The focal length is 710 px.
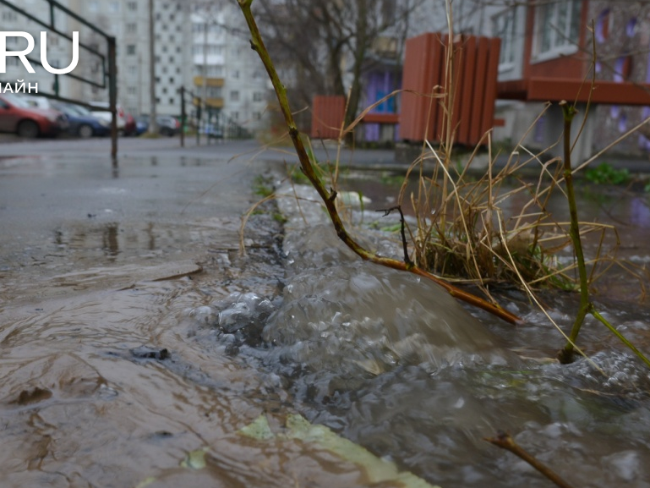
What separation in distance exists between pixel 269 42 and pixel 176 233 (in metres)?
17.9

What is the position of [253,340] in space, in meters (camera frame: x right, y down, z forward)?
(-0.13, 0.18, 1.35)

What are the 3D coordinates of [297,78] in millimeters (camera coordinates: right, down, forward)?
(-969, -5715, 24628)

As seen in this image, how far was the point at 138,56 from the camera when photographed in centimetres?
7743

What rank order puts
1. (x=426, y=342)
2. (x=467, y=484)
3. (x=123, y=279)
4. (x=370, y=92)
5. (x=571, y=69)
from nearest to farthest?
(x=467, y=484), (x=426, y=342), (x=123, y=279), (x=571, y=69), (x=370, y=92)

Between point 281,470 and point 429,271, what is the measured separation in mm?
1108

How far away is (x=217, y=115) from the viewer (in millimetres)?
21917

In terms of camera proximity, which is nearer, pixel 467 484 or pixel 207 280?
pixel 467 484

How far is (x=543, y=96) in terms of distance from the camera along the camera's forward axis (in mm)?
7379

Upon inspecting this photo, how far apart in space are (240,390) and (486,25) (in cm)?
1981

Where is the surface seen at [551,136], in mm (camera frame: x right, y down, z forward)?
(2696, -1278, 8587)

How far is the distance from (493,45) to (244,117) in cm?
6937

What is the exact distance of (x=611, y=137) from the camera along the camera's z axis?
14.5m

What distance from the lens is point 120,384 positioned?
1062 mm

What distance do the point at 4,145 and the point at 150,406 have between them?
1304 cm

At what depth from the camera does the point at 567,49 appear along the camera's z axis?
12.9 m

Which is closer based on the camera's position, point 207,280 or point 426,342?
point 426,342

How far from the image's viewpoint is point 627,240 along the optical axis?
10.5 ft

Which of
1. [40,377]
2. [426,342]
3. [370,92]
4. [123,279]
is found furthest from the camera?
[370,92]

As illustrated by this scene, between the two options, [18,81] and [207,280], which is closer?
[207,280]

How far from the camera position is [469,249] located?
1.82 metres

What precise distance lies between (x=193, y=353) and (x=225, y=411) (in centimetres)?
25

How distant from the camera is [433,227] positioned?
6.18 ft
